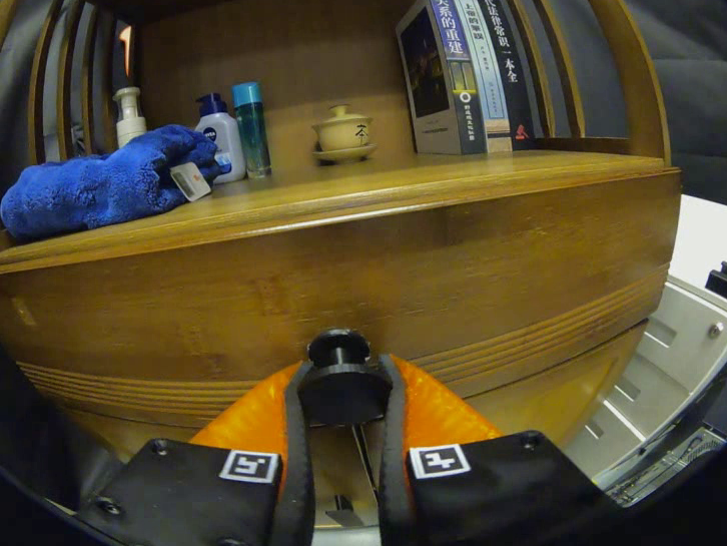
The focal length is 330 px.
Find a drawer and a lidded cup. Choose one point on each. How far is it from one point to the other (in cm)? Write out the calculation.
Drawer: pixel (255, 302), depth: about 14.1 cm
Lidded cup: pixel (341, 131), depth: about 40.0 cm
Offset in the image plane: about 18.9 cm
Depth offset = 40.0 - 14.1 = 25.9 cm
Distance = sqrt(offset in the image plane^2 + depth offset^2) = sqrt(18.9^2 + 25.9^2) = 32.1 cm
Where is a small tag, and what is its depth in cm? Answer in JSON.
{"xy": [190, 180], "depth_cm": 25.1}
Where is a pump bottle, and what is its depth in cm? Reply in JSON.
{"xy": [129, 116], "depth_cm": 35.8}
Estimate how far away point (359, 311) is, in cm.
14.7
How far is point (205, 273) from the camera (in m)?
0.135
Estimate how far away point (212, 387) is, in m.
0.151
